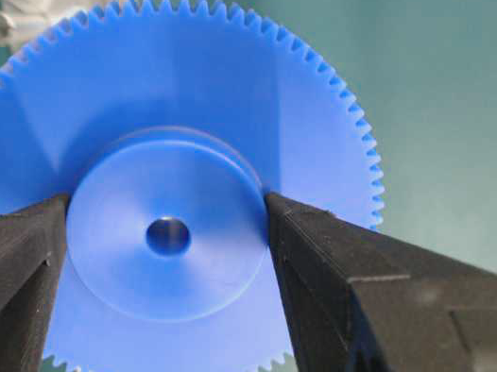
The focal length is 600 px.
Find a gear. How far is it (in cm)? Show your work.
Location: (163, 114)
Opposite edges: (57, 25), (289, 350)
Span in the image = sqrt((289 - 57)^2 + (350 - 25)^2) = 399 px
True span: about 11.3 cm
Depth = focal length * true span / span in the image = 600 * 11.3 / 399 = 17.0 cm
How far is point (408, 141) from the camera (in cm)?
30.7
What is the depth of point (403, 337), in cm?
8.6
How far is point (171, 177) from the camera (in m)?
0.15
